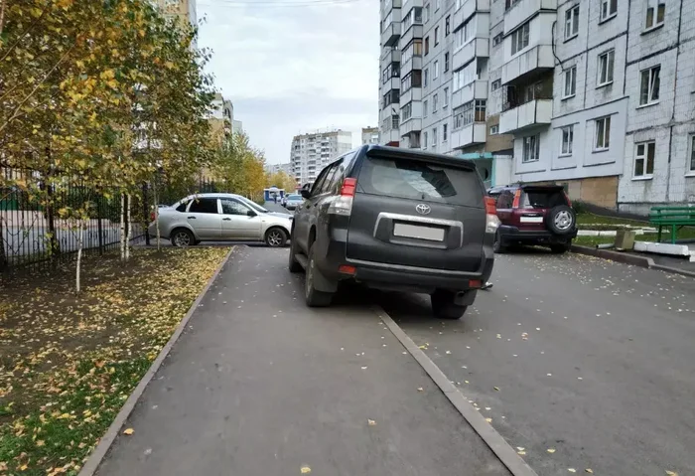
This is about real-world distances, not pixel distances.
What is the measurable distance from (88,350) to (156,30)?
6709 mm

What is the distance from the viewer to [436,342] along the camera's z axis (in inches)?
210

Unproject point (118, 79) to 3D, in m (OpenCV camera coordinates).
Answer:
(-2.51, -1.73, 5.52)

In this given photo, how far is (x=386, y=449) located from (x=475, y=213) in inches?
129

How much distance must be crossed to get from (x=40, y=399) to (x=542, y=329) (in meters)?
5.06

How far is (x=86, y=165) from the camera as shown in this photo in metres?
5.63

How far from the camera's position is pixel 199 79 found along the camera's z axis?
11719 millimetres

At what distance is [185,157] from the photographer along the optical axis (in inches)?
472

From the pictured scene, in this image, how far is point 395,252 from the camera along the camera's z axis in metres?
5.51

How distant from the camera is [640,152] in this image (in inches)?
842

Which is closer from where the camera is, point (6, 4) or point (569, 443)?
point (569, 443)

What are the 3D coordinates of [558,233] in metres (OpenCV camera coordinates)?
(5.39, -0.13, 12.87)

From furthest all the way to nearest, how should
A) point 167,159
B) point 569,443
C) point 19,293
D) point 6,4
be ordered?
point 167,159
point 19,293
point 6,4
point 569,443

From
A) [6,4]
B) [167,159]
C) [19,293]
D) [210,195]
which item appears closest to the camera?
[6,4]

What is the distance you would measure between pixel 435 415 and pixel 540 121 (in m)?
27.2

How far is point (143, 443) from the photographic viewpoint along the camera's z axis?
3020mm

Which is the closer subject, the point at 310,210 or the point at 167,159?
the point at 310,210

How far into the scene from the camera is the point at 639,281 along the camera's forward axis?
930 cm

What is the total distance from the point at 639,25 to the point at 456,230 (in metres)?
20.9

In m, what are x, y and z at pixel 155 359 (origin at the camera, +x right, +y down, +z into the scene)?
(-1.71, 1.08, 4.48)

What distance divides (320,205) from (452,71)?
37.7 metres

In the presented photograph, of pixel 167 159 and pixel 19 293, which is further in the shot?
pixel 167 159

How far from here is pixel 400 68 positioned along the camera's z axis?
55344 millimetres
